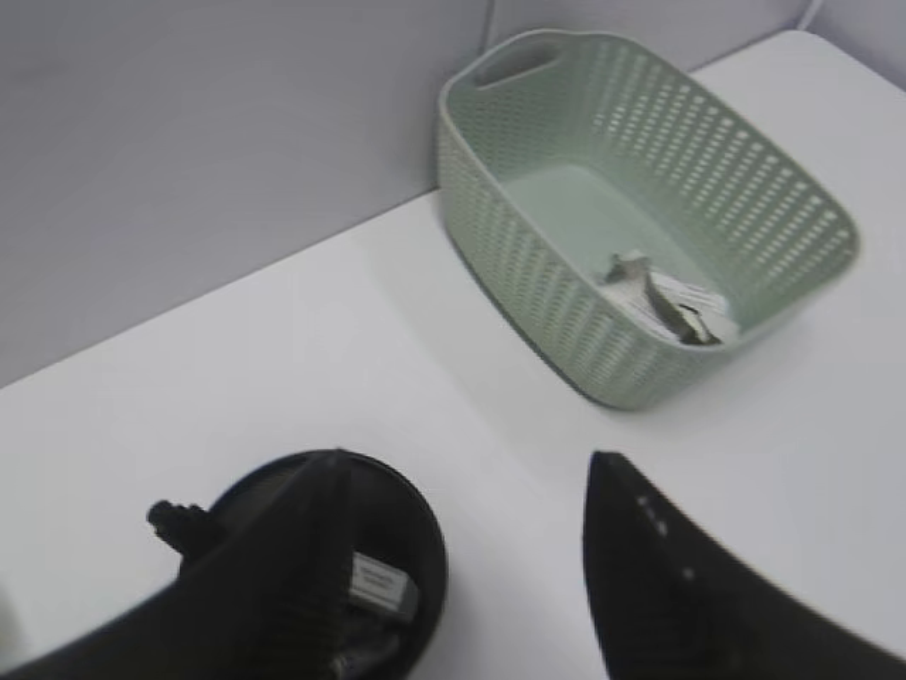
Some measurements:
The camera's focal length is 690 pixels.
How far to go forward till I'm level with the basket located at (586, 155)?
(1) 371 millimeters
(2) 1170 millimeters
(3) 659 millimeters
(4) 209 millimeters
1

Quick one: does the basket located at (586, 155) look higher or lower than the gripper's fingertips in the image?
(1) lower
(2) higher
2

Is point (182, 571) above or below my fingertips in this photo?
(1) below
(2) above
1

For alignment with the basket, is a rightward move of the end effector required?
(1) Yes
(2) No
1

